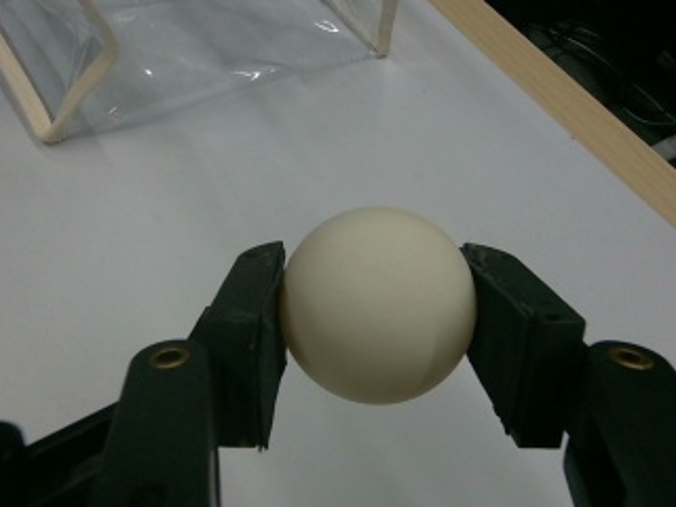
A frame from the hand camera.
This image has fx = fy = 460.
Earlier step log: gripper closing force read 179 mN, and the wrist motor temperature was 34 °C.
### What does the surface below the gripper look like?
It is a plain white surface with a light wood-coloured strip along one edge.

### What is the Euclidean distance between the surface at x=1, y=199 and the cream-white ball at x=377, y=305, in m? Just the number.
0.233

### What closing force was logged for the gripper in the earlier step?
179 mN

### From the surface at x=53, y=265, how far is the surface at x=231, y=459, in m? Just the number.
0.124

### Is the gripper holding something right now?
Yes, it is.

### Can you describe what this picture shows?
A dark two-fingered gripper holds a cream-white ball above a white surface, with a clear plastic item with pale edges near the top.

